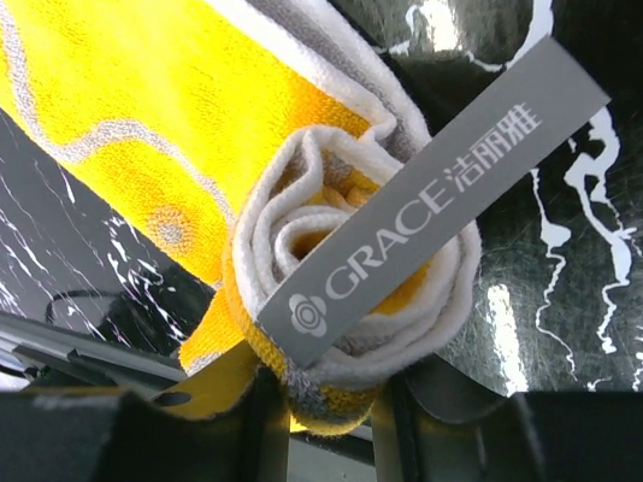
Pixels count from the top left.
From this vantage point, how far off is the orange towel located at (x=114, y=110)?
6.0 inches
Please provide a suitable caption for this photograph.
A gripper holds a rolled yellow and white towel with a grey label above a dark, marble-patterned surface.
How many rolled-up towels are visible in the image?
There is one rolled-up towel visible.
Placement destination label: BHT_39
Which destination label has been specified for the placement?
BHT_39
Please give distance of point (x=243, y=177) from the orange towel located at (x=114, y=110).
1.9 inches
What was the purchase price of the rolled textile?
Cannot be determined from the photo.
